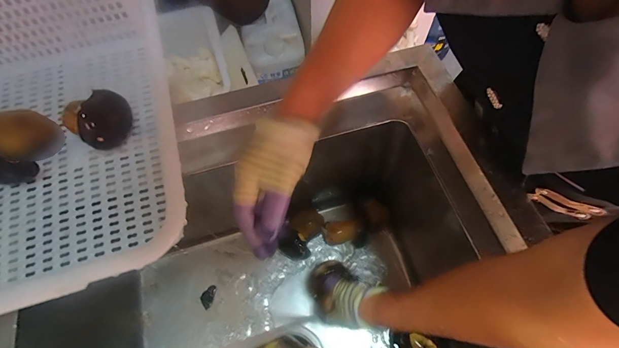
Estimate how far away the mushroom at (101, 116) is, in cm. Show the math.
Opposite edges: (60, 119), (133, 119)
True size: about 8.6 cm
Apparent size = 133 - 60 = 73 px
Focal length: about 320 px
Depth = focal length * true size / apparent size = 320 * 8.6 / 73 = 37.7 cm
